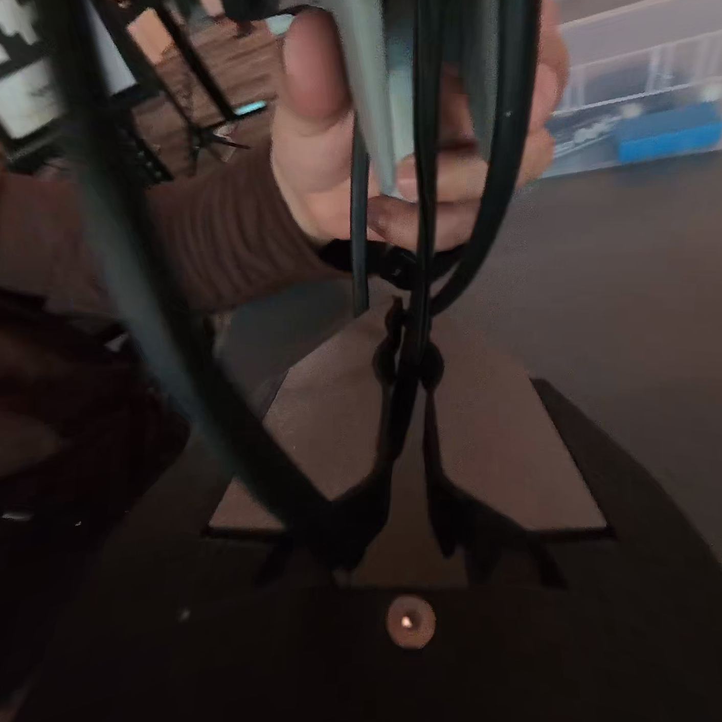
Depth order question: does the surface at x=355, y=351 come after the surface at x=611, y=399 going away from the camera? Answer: Nope
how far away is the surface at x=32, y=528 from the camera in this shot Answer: Its depth is about 0.336 m.
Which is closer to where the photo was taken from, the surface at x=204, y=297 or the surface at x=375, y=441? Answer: It looks like the surface at x=375, y=441 is nearer.
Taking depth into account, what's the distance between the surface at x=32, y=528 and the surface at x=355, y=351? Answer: Just about 0.349 m.
